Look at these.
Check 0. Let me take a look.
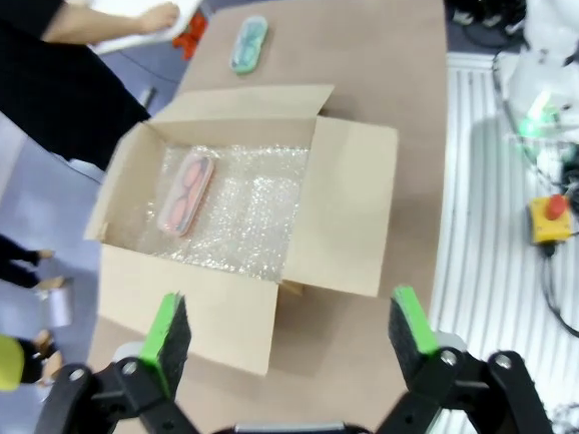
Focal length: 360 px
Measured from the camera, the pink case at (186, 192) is 65 centimetres away.
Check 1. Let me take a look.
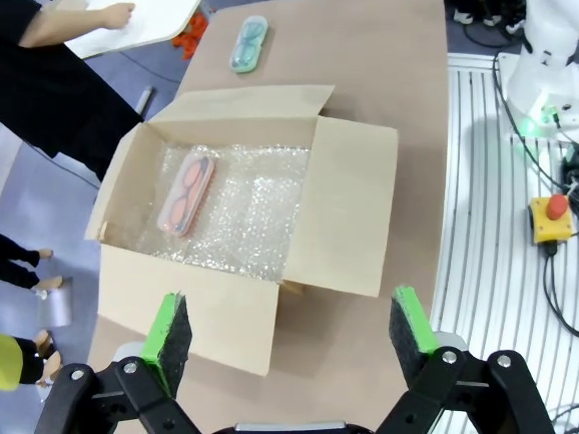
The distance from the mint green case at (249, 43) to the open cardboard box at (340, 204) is 49 centimetres.
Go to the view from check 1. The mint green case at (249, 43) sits 77 centimetres from the camera.
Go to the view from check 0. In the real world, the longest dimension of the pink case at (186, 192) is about 16 centimetres.
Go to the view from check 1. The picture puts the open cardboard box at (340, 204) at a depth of 47 centimetres.
